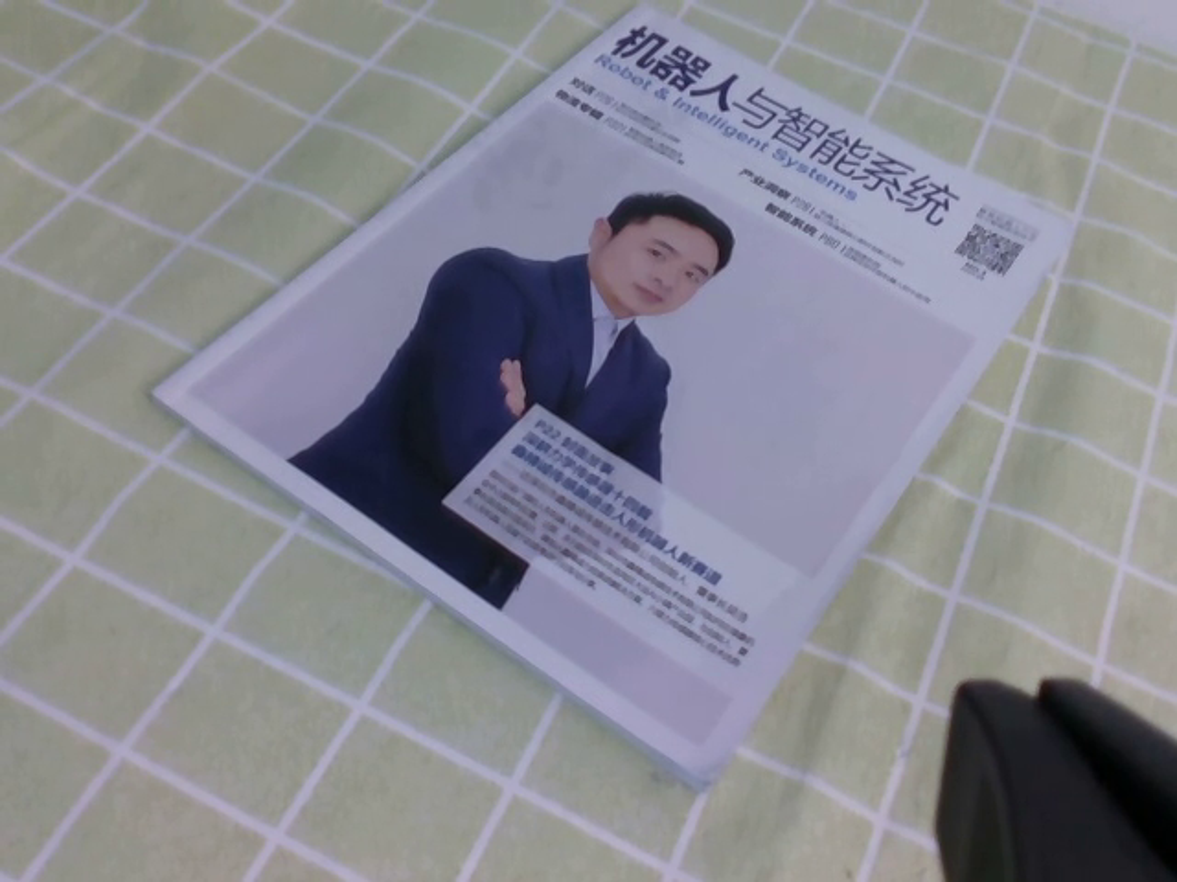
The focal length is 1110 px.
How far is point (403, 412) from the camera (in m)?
0.372
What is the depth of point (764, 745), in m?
0.325
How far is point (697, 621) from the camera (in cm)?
34.3
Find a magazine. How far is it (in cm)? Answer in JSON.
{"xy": [628, 375], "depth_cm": 39.1}
